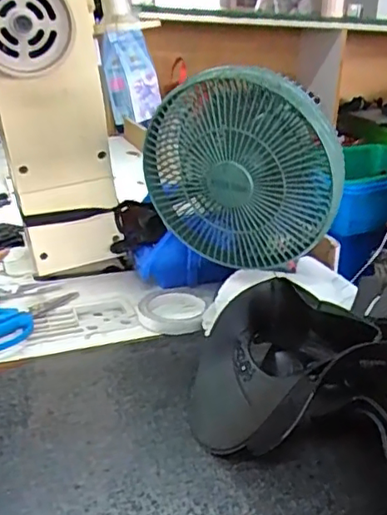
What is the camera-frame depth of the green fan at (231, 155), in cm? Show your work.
Edges: (243, 65), (243, 268)
Actual size across the view ≈ 24.4 cm
Size in pixels = 268 - 65 = 203 px
Focal length ≈ 600 px
Distance = focal length · actual size / size in pixels = 600 · 24.4 / 203 = 72.1 cm
